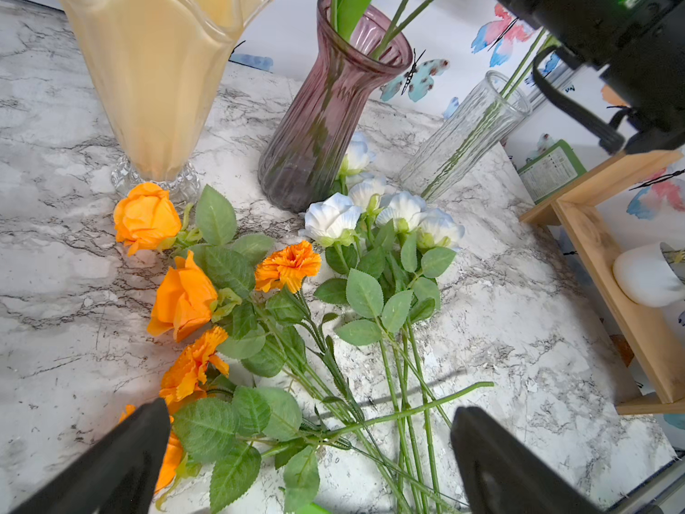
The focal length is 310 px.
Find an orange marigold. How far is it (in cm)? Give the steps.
Location: (294, 264)
Opposite edges: (263, 291), (312, 247)
Span in the image = √((312 − 263)² + (291 − 247)²) = 66 px
Actual span ≈ 6.2 cm
Depth = focal length × actual span / span in the image = 310 × 6.2 / 66 = 29.1 cm
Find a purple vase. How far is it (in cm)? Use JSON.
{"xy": [300, 161], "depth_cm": 35.9}
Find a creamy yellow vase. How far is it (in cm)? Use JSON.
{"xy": [160, 22], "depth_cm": 17.5}
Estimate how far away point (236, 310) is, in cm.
29.7
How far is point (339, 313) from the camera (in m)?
0.384
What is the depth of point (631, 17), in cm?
14.4
